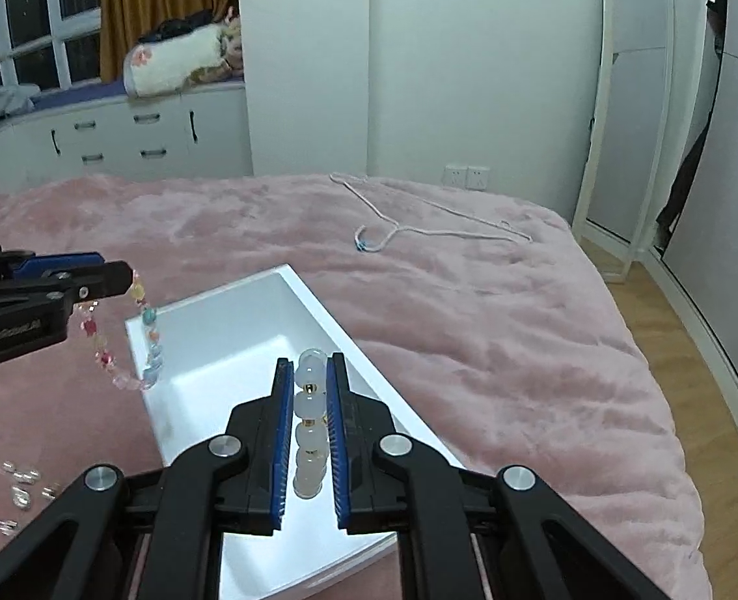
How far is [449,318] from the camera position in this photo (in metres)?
0.484

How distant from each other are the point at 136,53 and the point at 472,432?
172.1 cm

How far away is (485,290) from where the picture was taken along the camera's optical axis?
1.742 feet

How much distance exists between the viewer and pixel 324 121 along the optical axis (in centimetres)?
114.7

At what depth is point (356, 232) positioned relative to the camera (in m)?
0.605

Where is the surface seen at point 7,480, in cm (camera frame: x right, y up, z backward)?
(-36.5, -20.7, -25.7)

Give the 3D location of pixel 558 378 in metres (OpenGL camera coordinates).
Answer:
(0.214, -0.091, -0.409)

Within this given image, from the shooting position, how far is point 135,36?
1437 millimetres

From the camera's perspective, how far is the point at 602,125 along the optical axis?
45.15 inches

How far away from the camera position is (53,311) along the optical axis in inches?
4.43

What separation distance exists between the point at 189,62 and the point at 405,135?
0.876 m

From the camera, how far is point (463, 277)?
0.552 meters

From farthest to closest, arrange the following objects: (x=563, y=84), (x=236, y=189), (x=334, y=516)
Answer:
(x=563, y=84), (x=236, y=189), (x=334, y=516)

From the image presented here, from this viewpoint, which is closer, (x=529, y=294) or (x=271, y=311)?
(x=271, y=311)

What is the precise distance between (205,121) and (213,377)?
1353 mm

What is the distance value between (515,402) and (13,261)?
0.443 m

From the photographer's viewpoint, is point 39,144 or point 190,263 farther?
point 39,144
